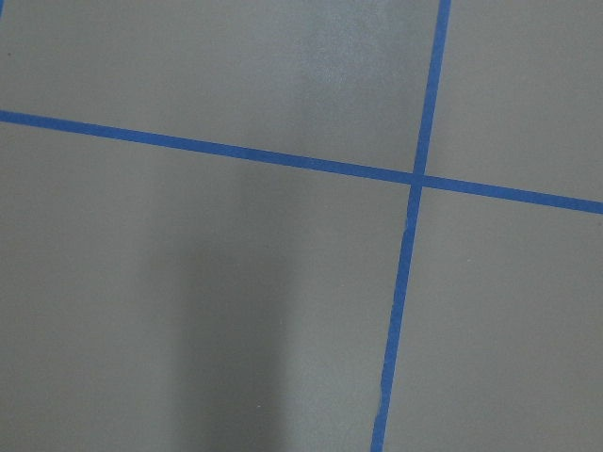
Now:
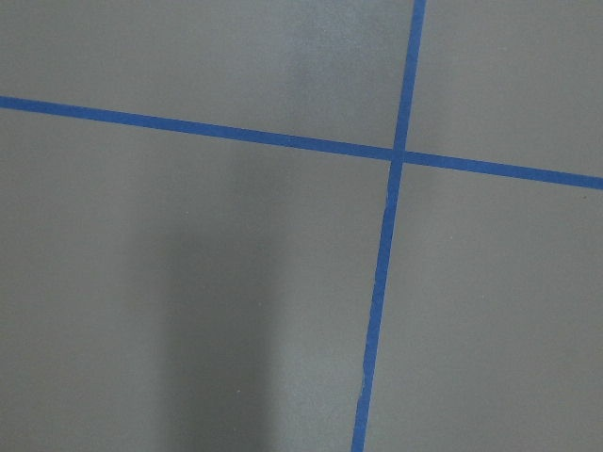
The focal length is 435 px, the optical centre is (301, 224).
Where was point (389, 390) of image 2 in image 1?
[406, 409]
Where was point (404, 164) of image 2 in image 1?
[424, 188]
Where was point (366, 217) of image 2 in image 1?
[386, 239]
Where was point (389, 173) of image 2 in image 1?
[409, 197]
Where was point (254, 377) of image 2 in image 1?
[274, 393]
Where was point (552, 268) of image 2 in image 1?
[568, 293]
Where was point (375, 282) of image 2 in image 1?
[393, 303]
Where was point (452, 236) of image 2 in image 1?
[470, 259]
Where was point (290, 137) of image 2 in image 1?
[313, 161]
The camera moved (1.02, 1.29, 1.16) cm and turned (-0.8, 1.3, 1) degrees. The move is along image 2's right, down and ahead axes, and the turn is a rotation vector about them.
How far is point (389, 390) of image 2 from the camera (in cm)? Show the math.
In image 1: (406, 409)
Lens distortion: small
Without the rotation = (406, 409) rotated by (0.8, -1.3, -1) degrees = (398, 399)
Disparity in x = 398 − 389 = 9 px, too small to triangulate
Estimated depth ≈ 37.4 cm
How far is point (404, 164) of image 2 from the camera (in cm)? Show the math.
In image 1: (424, 188)
Lens distortion: small
Without the rotation = (424, 188) rotated by (0.8, -1.3, -1) degrees = (413, 180)
Disparity in y = 180 − 164 = 16 px
Pixels from centre = 180 − 224 = -44 px
Depth = (focal length × move down − pixels from centre × move ahead) ÷ disparity = (435 × 1.29 − (-44) × 1.16) ÷ 16 = (561.15 − (-51.04)) ÷ 16 = 612.19 ÷ 16 = 38.3 cm
